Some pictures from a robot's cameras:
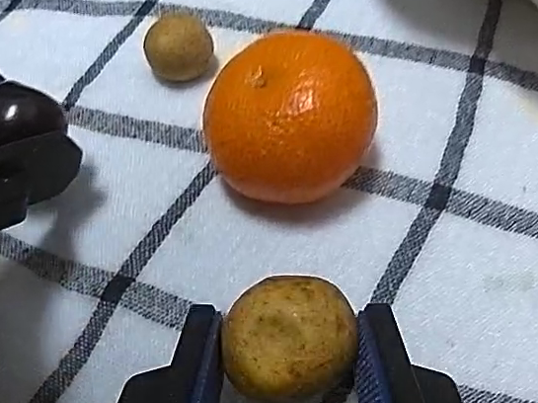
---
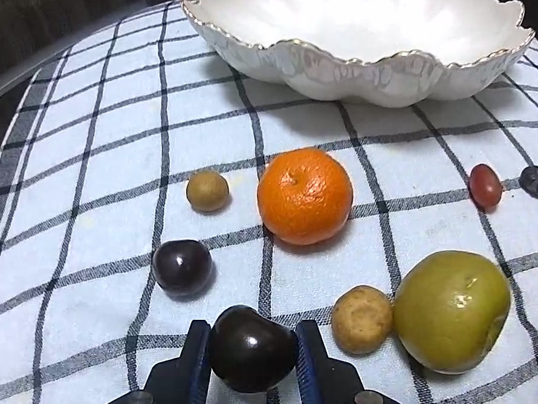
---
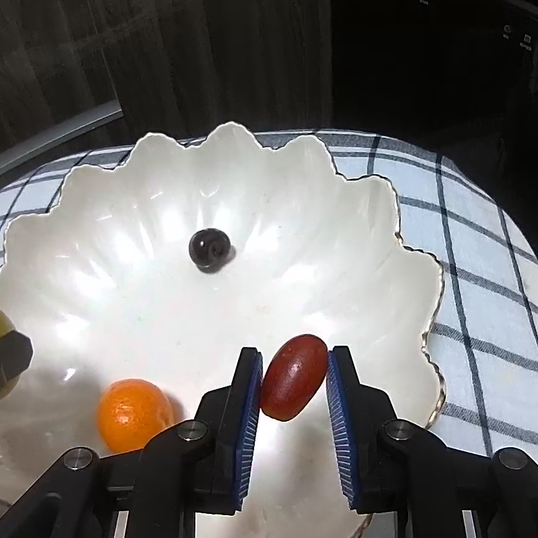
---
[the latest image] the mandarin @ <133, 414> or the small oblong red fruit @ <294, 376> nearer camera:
The small oblong red fruit
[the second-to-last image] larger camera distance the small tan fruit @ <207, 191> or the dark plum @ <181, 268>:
The small tan fruit
